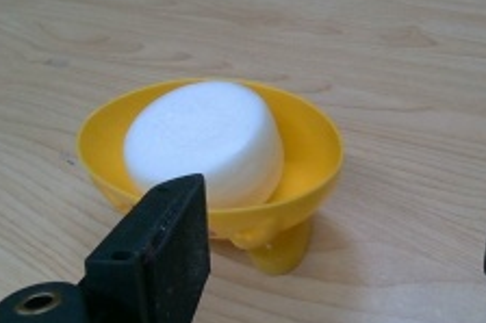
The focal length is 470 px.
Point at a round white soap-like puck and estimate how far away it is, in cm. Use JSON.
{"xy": [202, 131], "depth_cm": 19.1}
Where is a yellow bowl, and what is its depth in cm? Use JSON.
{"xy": [267, 228], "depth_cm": 17.8}
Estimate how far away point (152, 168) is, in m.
0.184
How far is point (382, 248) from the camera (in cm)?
21.5
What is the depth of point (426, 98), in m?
0.277
